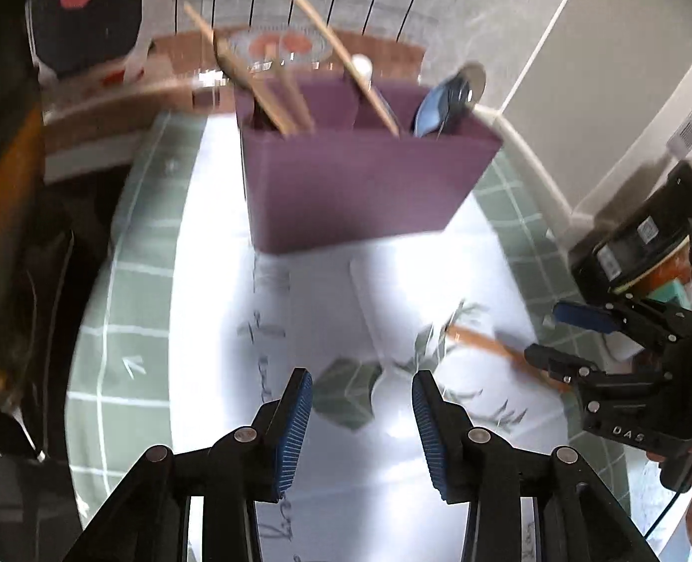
Give me the depth of the white paper mat at (309, 307). Use metres. Format: JSON
Answer: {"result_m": 0.214}
is the camera less than 0.25 m away from the purple utensil holder at (359, 188)
Format: JSON
Answer: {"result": true}
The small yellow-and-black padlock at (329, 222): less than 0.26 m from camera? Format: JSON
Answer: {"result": null}
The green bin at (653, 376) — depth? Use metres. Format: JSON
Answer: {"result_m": null}
